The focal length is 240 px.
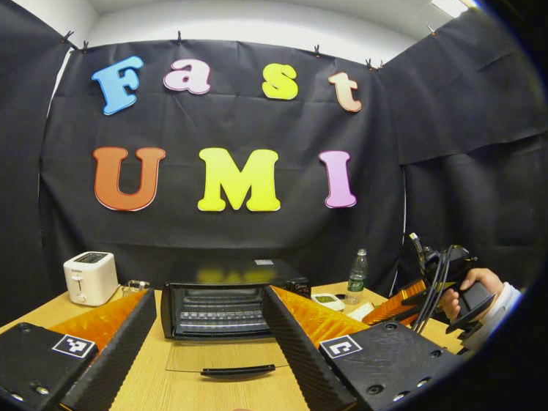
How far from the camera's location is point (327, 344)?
7.7 centimetres

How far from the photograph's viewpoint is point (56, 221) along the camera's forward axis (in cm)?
64.7

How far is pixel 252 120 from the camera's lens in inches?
37.33

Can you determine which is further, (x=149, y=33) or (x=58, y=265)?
(x=149, y=33)

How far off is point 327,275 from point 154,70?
1335 mm

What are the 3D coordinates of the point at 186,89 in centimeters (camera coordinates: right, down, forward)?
(-35.7, -58.4, 85.5)

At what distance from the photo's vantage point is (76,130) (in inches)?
26.20

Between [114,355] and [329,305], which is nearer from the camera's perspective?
[114,355]

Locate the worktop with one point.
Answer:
(187, 398)

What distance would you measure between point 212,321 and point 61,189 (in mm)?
809

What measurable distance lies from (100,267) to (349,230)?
99.7cm

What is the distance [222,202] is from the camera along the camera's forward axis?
0.907 m

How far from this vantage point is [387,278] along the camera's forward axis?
3.621ft

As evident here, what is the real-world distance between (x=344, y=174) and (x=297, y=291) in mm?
725

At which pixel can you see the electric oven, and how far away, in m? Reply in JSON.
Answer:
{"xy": [224, 306], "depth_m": 0.595}

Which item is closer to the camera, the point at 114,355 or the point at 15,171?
the point at 114,355

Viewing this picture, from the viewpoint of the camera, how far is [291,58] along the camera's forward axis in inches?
39.81

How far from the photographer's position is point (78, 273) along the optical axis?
0.449 metres

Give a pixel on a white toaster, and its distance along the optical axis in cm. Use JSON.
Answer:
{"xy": [90, 277], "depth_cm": 46.9}

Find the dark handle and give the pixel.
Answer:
(237, 370)

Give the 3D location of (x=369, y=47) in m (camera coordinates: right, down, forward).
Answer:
(0.791, -1.214, 1.202)
